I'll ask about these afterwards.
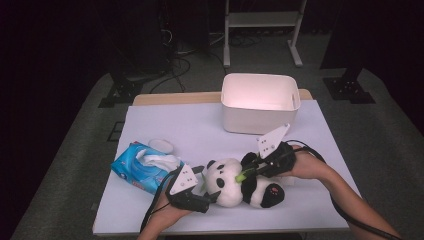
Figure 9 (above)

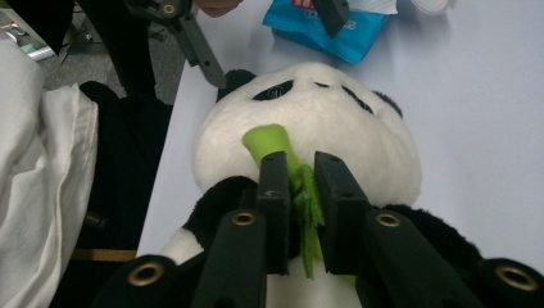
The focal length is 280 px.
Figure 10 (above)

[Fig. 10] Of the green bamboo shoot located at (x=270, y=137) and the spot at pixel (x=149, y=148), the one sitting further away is the spot at pixel (x=149, y=148).
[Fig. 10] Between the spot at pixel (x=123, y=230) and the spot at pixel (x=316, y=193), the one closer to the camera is the spot at pixel (x=316, y=193).
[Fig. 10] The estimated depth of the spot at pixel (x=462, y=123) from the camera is 10.2 inches.
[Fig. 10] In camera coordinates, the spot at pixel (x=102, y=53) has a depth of 49.6 inches.
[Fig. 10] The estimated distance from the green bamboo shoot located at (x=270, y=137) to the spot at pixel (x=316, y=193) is 1.3 inches.
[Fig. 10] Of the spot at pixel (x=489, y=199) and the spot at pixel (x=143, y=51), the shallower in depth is the spot at pixel (x=489, y=199).
